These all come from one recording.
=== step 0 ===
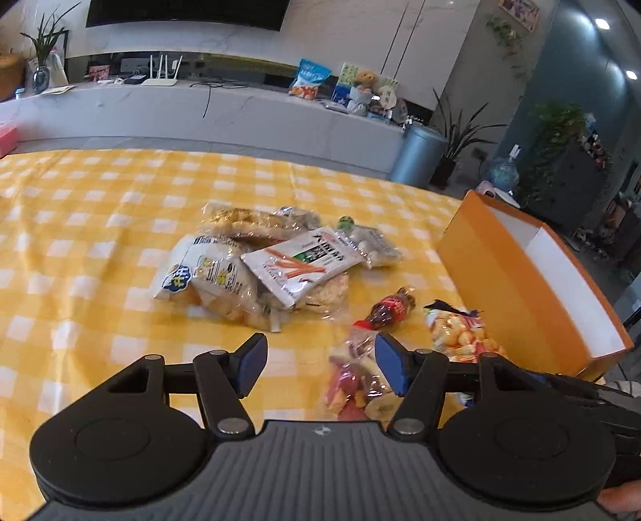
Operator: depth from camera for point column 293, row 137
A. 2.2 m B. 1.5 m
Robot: B
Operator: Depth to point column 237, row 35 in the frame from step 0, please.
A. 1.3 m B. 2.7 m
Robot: A
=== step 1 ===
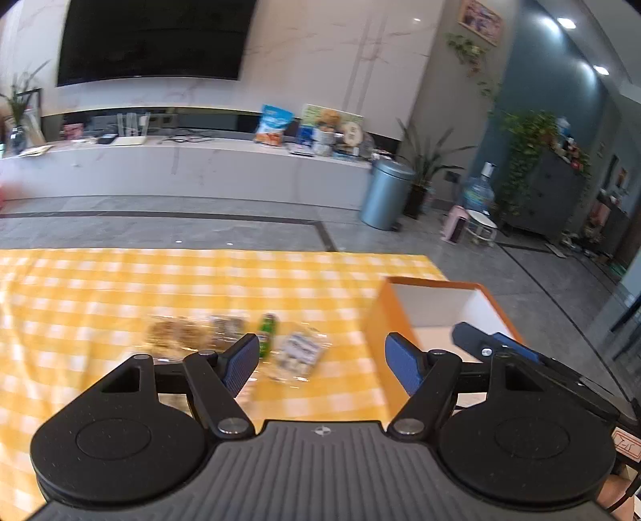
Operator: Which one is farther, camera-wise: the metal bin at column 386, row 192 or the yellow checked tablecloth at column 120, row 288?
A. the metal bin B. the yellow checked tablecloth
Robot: A
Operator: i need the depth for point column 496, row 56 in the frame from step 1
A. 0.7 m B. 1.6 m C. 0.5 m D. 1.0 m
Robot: B
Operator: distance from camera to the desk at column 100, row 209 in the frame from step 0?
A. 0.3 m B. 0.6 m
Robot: A
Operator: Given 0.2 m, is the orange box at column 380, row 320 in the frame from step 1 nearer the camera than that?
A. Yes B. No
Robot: B
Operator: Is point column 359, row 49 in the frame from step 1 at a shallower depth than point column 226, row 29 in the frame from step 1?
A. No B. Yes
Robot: A
